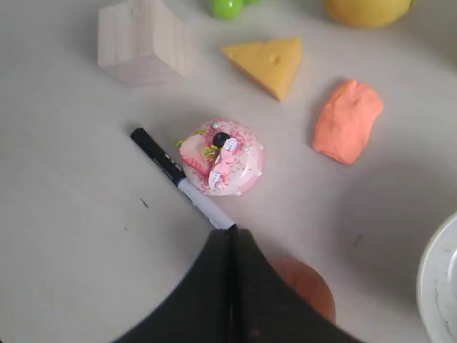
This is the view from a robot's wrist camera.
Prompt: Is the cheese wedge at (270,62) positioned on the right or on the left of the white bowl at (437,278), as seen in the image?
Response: Left

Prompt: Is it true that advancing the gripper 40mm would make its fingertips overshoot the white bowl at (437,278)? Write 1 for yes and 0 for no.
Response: 0

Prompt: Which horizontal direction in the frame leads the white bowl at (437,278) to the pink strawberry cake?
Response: Left

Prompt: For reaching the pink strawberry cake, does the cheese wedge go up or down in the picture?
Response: Down

